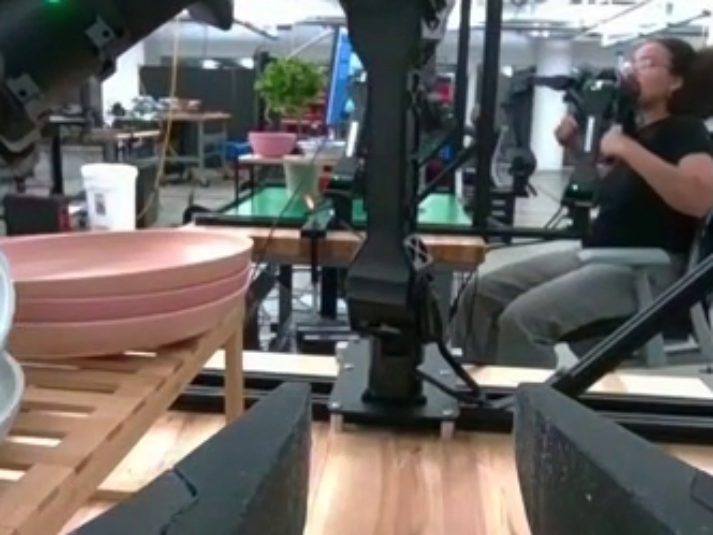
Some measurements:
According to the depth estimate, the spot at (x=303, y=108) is 2.484 m from the camera.
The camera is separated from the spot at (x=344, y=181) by 1.974 m.
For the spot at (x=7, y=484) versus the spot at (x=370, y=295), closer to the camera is the spot at (x=7, y=484).
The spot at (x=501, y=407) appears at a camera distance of 0.694 m.
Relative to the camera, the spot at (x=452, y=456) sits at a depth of 0.640 m.
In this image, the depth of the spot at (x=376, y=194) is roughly 0.634 m.
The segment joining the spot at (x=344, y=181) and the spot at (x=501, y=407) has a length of 1.347 m.
